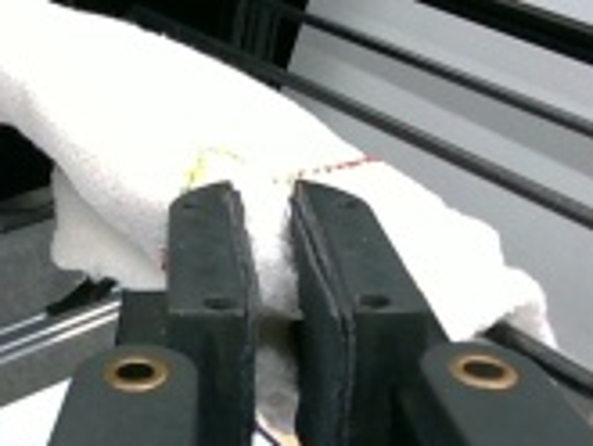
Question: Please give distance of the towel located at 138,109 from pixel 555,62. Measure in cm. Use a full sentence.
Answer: The towel located at 138,109 and pixel 555,62 are 129.9 cm apart.

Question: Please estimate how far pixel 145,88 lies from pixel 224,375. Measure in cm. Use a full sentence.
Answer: The vector from pixel 145,88 to pixel 224,375 has a length of 9.3 cm.

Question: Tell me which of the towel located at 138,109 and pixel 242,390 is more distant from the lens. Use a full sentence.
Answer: Of the two, the towel located at 138,109 and pixel 242,390, the farther is the towel located at 138,109.

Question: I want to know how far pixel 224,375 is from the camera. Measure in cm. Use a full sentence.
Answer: Along the camera's viewing axis, pixel 224,375 is 7.7 cm out.

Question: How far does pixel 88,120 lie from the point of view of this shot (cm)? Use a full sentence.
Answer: Judging by eye, pixel 88,120 is 15.1 cm from the camera.

